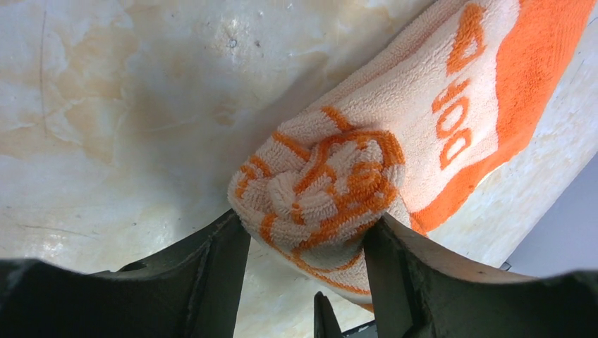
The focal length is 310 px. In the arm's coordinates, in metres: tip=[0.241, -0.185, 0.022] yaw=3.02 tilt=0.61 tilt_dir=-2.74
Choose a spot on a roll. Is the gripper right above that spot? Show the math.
Roll: at (324, 186)
Where the gripper would land: (304, 208)
Error right in the image ≈ -0.001 m
Error up in the image ≈ 0.025 m
Image right, in the arm's axes = (cos(yaw), sin(yaw)) = (cos(3.02), sin(3.02)) = (-0.993, 0.121)
Image up, in the arm's axes = (-sin(yaw), cos(yaw)) = (-0.121, -0.993)
Move = error right × image right + error up × image up = -0.001 × (-0.993, 0.121) + 0.025 × (-0.121, -0.993) = (-0.002, -0.025) m
Goal = tip + move = (0.241, -0.185) + (-0.002, -0.025) = (0.239, -0.210) m
Distance to move = √((-0.002)² + (-0.025)²) = 0.025 m
Lined up (within 0.02 m)? 0.025 ≥ 0.02, so no
